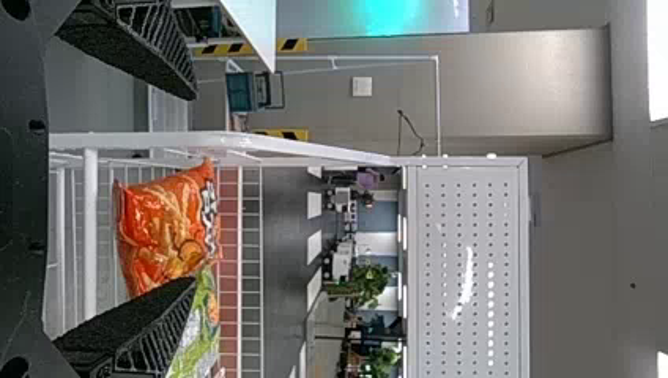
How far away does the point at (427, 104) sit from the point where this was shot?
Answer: 2.19m
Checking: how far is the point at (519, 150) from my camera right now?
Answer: 2.59m
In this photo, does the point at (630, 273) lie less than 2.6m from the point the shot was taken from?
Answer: Yes
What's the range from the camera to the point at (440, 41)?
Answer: 2.21m
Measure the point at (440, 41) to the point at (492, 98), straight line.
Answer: 0.50m
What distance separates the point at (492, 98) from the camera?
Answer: 2.15m
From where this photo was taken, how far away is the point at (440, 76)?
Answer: 2.20m
